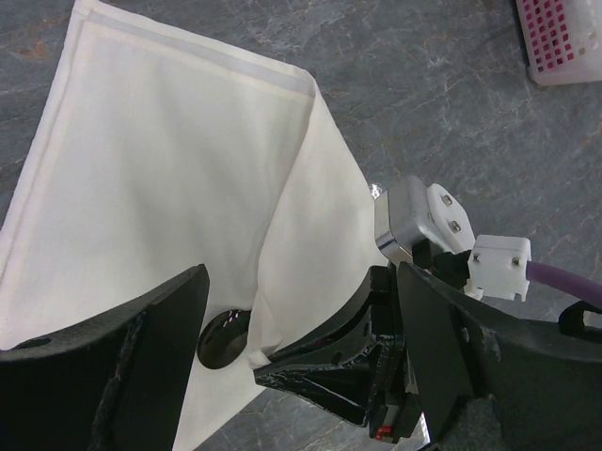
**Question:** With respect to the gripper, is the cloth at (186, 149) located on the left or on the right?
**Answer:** That's left.

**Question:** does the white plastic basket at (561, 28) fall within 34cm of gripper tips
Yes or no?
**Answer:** No

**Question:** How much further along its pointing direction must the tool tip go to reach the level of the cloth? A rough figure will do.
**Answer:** Around 16cm forward.

